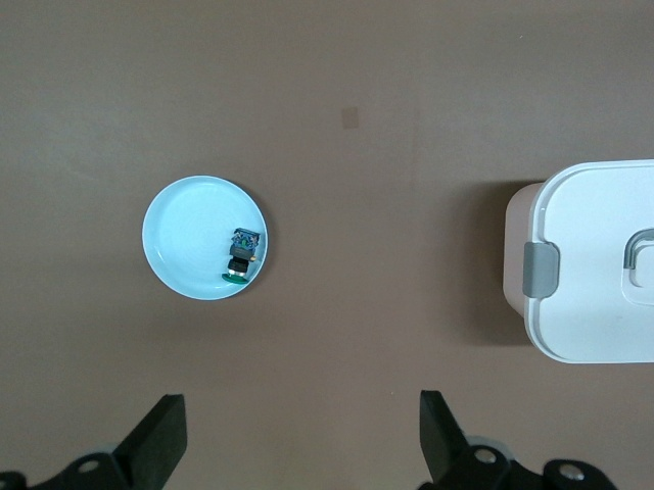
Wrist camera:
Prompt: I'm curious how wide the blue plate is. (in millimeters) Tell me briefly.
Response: 184 mm or so.

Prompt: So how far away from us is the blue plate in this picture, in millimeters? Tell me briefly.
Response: Somewhere near 591 mm.

